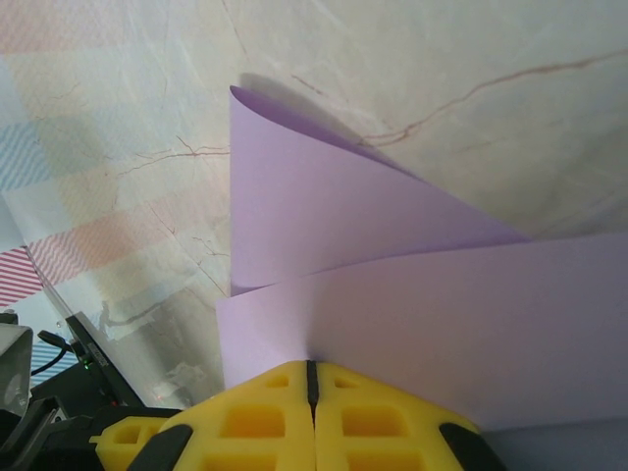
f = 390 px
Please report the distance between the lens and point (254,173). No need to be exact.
about 0.08 metres
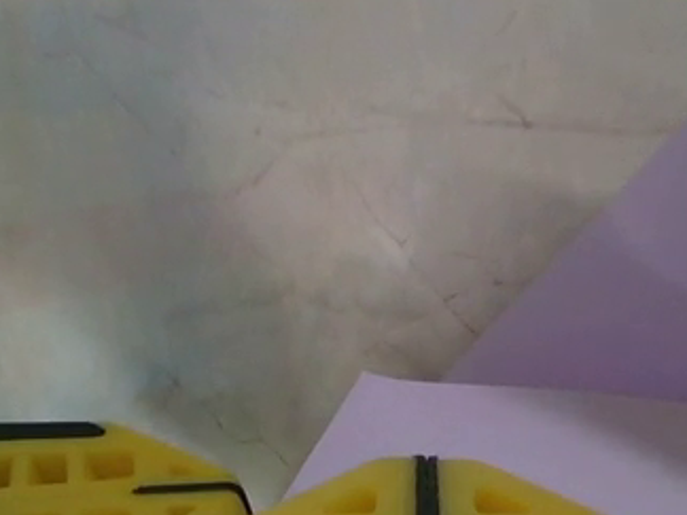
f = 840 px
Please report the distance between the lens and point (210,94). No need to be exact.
about 0.20 metres
